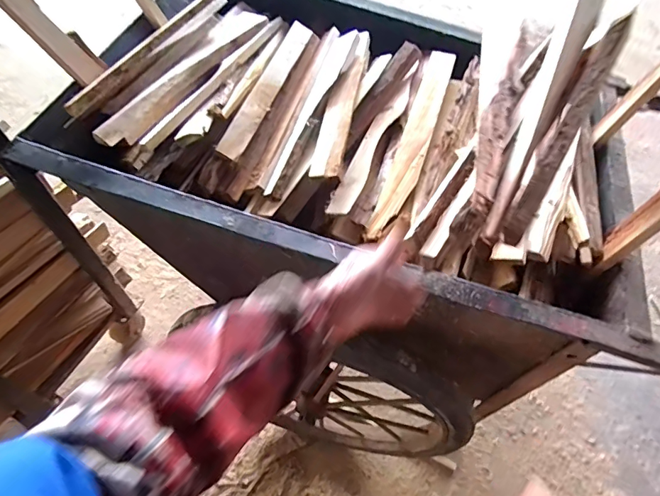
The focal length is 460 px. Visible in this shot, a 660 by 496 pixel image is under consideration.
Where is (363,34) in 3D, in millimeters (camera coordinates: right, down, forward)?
(74, -470, 1023)

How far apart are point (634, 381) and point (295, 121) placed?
1310 mm

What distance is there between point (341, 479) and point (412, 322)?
68.5cm

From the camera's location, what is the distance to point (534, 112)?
58.3 cm

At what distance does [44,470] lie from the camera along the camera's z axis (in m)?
0.254

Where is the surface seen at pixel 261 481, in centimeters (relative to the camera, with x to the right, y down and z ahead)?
(-18.4, 62.8, 124.9)

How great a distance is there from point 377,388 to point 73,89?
113.2 cm

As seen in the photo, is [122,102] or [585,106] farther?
[122,102]

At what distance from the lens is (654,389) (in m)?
1.418

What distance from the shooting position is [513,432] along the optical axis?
133.5 centimetres

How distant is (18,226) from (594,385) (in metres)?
1.592

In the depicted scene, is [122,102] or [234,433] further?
[122,102]

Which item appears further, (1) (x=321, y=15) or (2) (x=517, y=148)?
(1) (x=321, y=15)

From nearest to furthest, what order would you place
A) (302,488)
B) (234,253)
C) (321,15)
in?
1. (234,253)
2. (321,15)
3. (302,488)

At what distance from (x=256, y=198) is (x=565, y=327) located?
1.752 feet

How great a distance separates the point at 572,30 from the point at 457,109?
1.015 feet

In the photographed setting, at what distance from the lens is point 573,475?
4.158 ft

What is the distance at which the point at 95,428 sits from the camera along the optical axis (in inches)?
11.88

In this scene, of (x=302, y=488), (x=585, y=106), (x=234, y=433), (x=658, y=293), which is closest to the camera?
(x=234, y=433)

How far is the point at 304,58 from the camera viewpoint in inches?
39.42

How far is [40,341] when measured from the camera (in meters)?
1.106

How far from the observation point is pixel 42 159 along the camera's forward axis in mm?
721

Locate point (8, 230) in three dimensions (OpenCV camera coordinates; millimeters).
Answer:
(-660, -36, 951)
